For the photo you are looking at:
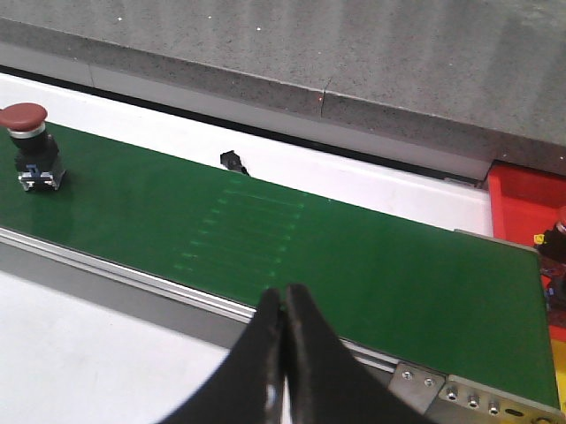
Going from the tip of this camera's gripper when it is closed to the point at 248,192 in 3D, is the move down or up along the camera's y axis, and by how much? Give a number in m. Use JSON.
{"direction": "up", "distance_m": 0.041}

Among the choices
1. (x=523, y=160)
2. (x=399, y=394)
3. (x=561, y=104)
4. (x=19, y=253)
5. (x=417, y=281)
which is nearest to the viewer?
(x=399, y=394)

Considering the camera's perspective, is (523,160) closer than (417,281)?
No

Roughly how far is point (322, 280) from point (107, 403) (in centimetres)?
19.1

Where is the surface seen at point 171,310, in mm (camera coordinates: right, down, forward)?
(-93, 93, 372)

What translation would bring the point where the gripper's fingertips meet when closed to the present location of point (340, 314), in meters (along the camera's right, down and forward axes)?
(0.043, 0.055, 0.217)

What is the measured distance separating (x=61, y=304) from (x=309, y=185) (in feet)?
1.005

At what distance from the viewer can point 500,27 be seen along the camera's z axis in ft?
2.534

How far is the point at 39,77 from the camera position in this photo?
69.6 cm

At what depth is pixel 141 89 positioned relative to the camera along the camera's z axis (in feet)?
2.129

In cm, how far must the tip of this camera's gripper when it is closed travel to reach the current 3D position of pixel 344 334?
21.9

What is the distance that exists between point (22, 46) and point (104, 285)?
0.473 meters

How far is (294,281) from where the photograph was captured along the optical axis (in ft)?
1.161

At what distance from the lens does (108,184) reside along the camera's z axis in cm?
42.3

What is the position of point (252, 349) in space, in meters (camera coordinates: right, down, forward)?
(-0.005, 0.028, 0.082)

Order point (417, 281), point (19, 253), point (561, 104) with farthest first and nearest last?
point (561, 104), point (19, 253), point (417, 281)

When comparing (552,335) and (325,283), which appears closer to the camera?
(325,283)

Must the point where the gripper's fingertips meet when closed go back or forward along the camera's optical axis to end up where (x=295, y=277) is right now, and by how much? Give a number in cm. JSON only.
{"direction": "forward", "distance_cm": 24.0}

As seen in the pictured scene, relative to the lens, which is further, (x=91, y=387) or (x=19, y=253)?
(x=19, y=253)

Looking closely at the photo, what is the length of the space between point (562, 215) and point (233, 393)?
485mm

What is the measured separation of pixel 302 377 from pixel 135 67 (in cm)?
61.8

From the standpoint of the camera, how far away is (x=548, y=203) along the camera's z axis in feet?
1.827

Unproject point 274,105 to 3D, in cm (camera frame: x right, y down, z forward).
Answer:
(-0.8, -12.9, 58.2)

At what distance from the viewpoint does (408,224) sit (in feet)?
1.357

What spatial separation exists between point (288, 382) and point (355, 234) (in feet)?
1.026

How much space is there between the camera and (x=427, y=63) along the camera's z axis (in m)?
0.636

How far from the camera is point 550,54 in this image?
69.7 cm
